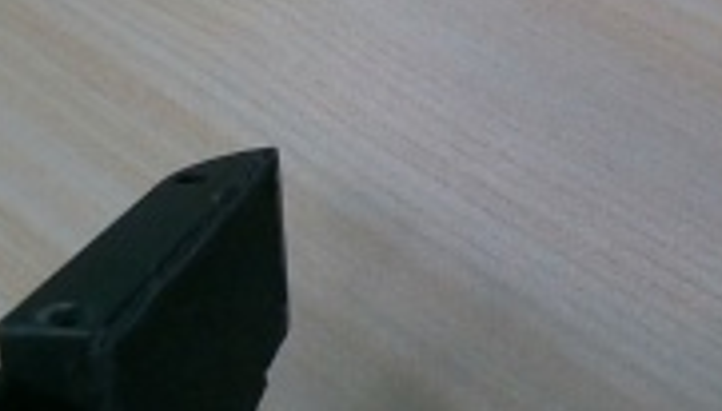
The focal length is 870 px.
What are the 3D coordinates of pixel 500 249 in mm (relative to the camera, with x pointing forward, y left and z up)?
(122, -20, -6)

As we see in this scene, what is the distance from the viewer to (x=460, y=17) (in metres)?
0.142

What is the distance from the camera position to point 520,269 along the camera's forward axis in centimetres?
12.0

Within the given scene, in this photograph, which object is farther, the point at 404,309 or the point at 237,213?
the point at 404,309

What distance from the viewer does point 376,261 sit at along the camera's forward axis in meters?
0.126

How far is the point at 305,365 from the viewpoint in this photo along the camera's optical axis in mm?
122

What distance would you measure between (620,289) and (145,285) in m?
0.068

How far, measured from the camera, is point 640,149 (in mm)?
124

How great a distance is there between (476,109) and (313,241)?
3.1cm

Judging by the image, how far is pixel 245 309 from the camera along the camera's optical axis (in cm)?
8.8

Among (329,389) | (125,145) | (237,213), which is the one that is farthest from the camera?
(125,145)

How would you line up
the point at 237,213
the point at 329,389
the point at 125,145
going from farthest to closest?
the point at 125,145 > the point at 329,389 > the point at 237,213

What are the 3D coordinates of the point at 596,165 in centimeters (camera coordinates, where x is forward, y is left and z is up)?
(12.4, -3.5, 0.6)

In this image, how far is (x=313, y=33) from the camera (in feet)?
0.482

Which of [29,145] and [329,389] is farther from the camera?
[29,145]

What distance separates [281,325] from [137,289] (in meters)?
0.044

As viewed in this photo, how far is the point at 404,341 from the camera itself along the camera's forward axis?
0.120 meters

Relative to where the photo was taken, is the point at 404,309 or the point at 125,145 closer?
the point at 404,309

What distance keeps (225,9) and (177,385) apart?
0.092m

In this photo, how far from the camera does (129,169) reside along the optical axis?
5.61 inches

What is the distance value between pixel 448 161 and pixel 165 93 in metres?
0.049

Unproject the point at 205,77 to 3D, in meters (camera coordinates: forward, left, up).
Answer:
(0.148, 0.025, 0.021)
